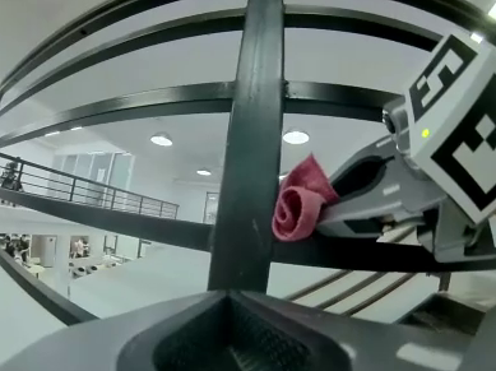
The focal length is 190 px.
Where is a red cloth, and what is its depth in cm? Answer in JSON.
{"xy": [305, 189], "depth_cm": 17.2}
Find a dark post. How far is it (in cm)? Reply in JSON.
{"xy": [244, 239], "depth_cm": 16.9}
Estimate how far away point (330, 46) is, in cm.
234.1
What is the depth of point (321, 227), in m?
0.175
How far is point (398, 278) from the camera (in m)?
1.118
